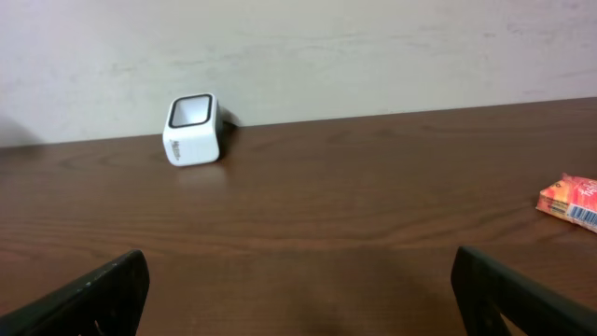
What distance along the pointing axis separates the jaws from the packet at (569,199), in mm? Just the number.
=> 191
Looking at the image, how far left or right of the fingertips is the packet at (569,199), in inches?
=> right 10.8
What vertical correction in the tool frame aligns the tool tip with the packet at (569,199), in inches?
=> down 3.3
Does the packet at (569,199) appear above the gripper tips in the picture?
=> yes
